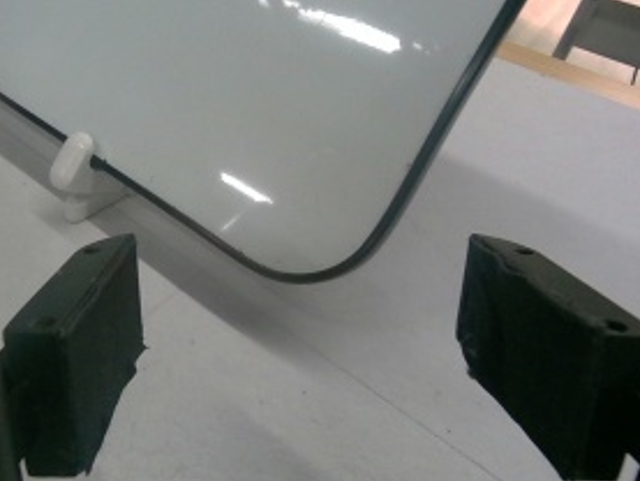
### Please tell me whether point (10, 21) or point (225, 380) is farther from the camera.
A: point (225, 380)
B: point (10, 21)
B

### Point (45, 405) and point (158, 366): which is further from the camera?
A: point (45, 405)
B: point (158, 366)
B

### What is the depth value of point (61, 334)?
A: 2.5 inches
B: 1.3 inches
A

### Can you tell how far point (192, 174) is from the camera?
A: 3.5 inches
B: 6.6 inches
B

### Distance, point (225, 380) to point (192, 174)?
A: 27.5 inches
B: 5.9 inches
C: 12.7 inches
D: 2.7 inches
D

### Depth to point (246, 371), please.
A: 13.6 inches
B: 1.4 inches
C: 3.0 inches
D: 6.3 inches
D

